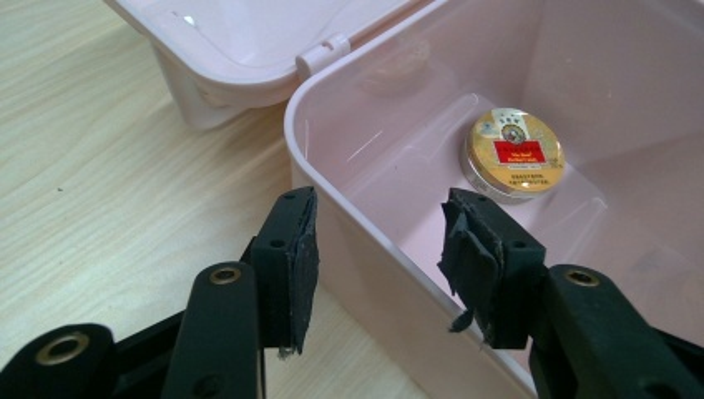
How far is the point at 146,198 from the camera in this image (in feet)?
0.745

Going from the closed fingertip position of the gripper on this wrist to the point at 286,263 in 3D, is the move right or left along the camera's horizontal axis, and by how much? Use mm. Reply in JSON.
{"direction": "left", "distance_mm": 23}

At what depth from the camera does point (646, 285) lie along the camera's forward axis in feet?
0.812

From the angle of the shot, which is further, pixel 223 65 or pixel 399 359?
pixel 399 359

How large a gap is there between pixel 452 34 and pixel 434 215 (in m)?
0.116

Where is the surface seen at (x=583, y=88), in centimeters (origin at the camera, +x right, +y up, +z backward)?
(15.7, 7.5, -24.2)

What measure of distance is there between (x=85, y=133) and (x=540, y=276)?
27.9 centimetres

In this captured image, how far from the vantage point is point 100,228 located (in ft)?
0.705

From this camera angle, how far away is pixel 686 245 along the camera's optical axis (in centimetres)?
24.9

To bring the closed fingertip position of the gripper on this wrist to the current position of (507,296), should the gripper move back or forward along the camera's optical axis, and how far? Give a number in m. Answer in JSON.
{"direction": "back", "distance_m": 0.038}

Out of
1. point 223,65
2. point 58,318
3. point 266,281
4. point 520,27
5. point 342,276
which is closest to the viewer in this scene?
point 266,281

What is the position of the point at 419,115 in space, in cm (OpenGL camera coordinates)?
(4.8, 6.0, -25.6)

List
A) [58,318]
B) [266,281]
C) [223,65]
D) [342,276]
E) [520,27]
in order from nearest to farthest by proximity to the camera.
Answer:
[266,281]
[223,65]
[342,276]
[58,318]
[520,27]

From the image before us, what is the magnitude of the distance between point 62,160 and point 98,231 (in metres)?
0.058

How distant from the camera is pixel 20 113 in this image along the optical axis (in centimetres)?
23.8

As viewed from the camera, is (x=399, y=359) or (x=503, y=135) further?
(x=503, y=135)

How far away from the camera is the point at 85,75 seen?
0.258m

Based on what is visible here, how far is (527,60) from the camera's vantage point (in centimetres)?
25.5

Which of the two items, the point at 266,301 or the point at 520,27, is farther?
the point at 520,27

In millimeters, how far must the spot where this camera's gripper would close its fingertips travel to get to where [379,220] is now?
129

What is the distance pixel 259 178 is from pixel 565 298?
0.209 meters

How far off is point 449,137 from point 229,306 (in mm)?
247

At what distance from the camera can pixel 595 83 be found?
235 mm

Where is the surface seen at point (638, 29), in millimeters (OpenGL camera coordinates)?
(162, 96, -202)

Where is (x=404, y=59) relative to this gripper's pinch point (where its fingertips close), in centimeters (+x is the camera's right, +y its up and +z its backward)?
(1.4, 7.1, -5.0)

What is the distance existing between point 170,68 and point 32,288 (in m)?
0.142

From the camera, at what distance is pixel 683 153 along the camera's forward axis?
0.222 metres
